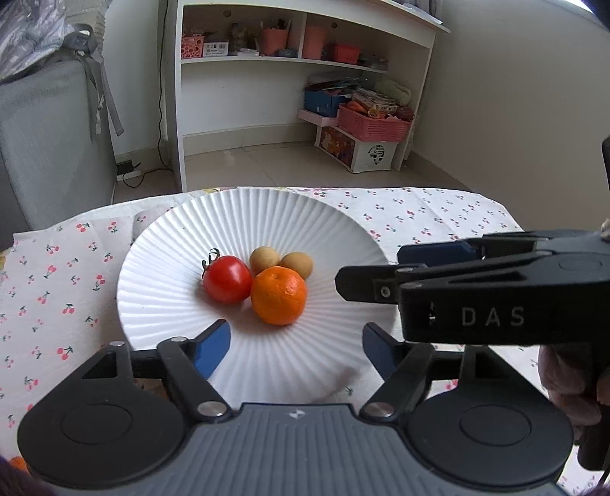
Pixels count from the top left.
The point at x=123, y=225 is how far from the point at x=480, y=50 (inches)?
50.5 inches
The point at x=206, y=206 is how far from the point at x=301, y=229 (inches)?
3.7 inches
The point at x=392, y=170 is how far from the point at x=400, y=152 (inches)?
3.9 inches
By how much does the camera's distance to the point at x=206, y=206 exceed its distance to the point at x=267, y=393 (inches)?
4.5 inches
depth from camera for the point at x=480, y=50
Answer in inches.
27.6 inches
Which has more distance from the camera: the point at x=392, y=170 or the point at x=123, y=225?
the point at x=392, y=170
